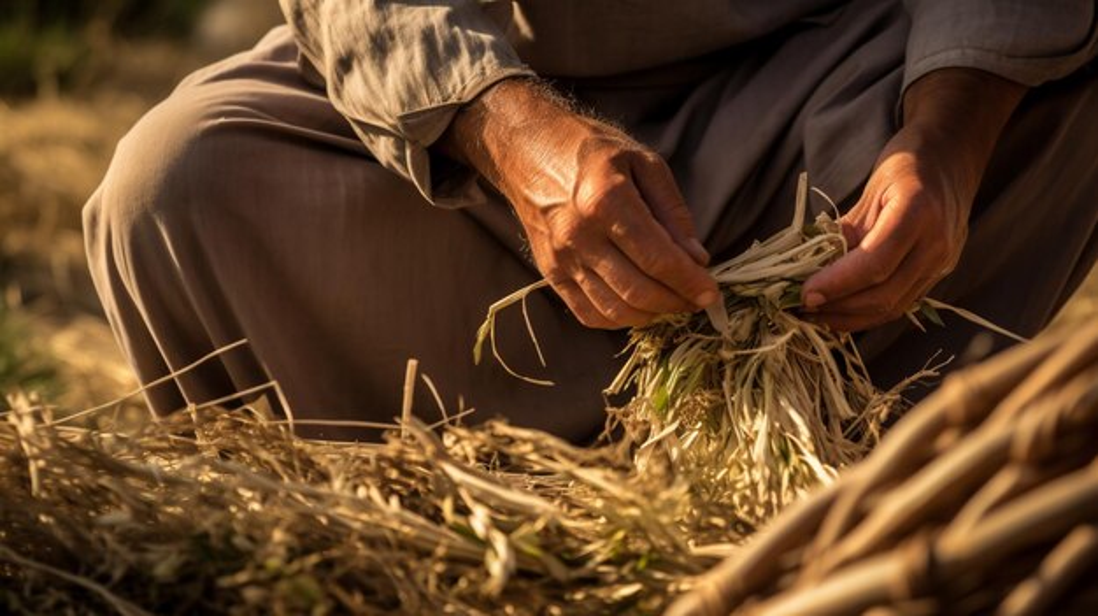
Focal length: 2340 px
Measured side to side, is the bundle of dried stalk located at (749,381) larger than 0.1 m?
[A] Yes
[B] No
[A] Yes
